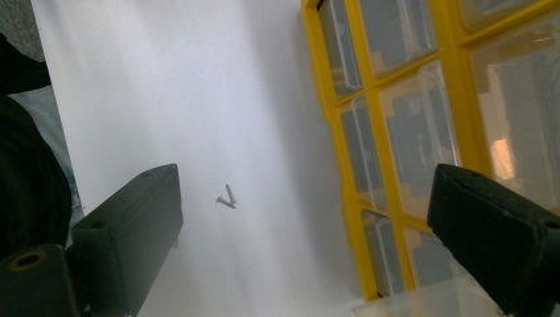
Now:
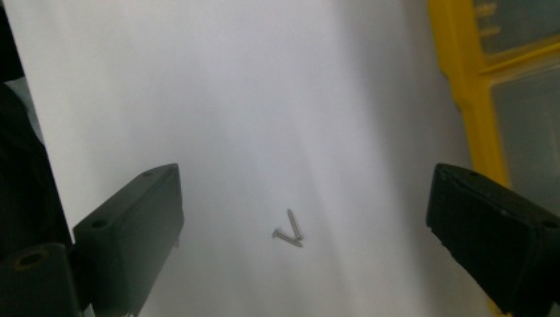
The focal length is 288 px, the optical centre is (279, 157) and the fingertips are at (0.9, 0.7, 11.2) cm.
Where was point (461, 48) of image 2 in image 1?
[325, 90]
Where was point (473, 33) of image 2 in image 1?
[330, 83]
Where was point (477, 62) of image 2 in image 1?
[333, 99]
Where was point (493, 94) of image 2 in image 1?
[341, 118]
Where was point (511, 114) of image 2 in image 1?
[349, 129]
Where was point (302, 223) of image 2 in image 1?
[235, 193]
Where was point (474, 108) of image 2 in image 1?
[333, 126]
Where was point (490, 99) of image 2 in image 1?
[340, 121]
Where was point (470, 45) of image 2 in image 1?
[329, 89]
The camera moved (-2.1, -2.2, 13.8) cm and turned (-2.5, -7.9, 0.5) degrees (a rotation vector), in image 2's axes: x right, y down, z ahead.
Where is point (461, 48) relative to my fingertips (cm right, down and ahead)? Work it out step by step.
Match in image 1: (325, 90)
Lens distortion: small
Corrected for the turn = (325, 90) rotated by (2.5, 7.9, -0.5) degrees = (367, 74)
Parallax in x = 367 - 461 = -94 px
Pixels from centre = 367 - 279 = 88 px
Depth = (focal length * move right - pixels from centre * move ahead) / parallax = (288 * (-2.1) - 88 * 13.8) / (-94) = (-604.8 - 1214.4) / (-94) = -1819.2 / (-94) = 19.4 cm
Right of the camera: about 12.4 cm
Down from the camera: about -7.5 cm
From the fingertips = (right, down, depth) - fingertips = (12.4, -7.5, 19.4) - (0.9, 0.7, 11.2) = (11.5, -8.2, 8.2) cm
If I closed now, would that point be between the fingertips? no
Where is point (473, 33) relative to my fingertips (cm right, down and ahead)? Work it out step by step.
Match in image 1: (330, 83)
Lens distortion: small
Corrected for the turn = (330, 83) rotated by (2.5, 7.9, -0.5) degrees = (372, 66)
Parallax in x = 372 - 473 = -101 px
Pixels from centre = 372 - 279 = 93 px
Depth = (focal length * move right - pixels from centre * move ahead) / parallax = (288 * (-2.1) - 93 * 13.8) / (-101) = (-604.8 - 1283.4) / (-101) = -1888.2 / (-101) = 18.7 cm
Right of the camera: about 12.8 cm
Down from the camera: about -8.1 cm
From the fingertips = (right, down, depth) - fingertips = (12.8, -8.1, 18.7) - (0.9, 0.7, 11.2) = (11.9, -8.8, 7.5) cm
If I closed now, would that point be between the fingertips? no
